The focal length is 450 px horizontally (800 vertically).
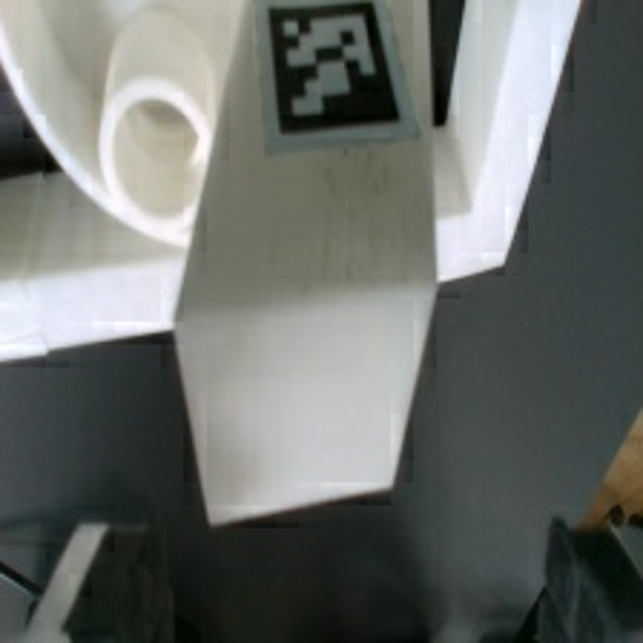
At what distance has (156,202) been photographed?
14.5cm

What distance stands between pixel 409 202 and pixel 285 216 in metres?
0.018

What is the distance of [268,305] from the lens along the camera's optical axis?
6.1 centimetres

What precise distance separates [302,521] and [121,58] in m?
0.224

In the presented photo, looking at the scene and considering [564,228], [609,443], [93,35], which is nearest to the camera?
[93,35]

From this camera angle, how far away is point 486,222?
169mm

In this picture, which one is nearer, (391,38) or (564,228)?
(391,38)

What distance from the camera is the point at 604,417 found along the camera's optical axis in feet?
1.049

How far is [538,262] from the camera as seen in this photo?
0.232 meters

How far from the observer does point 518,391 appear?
0.283 meters

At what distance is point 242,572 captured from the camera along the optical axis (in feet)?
1.086

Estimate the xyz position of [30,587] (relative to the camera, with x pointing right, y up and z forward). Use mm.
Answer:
(-184, -95, 281)

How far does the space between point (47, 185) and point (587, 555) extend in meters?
0.172

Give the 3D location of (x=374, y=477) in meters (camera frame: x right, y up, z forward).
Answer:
(0.009, -0.017, 0.085)

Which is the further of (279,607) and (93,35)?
(279,607)

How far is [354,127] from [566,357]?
24.8cm

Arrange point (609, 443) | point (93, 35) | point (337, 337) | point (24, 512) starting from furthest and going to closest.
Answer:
point (609, 443) → point (24, 512) → point (93, 35) → point (337, 337)

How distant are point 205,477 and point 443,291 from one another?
173 millimetres

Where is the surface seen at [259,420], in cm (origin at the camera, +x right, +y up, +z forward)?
(-1.0, -0.9, 7.1)

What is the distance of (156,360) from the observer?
0.710 feet

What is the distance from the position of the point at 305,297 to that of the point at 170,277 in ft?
0.347

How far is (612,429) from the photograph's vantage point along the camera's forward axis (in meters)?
0.329

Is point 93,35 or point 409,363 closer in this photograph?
point 409,363
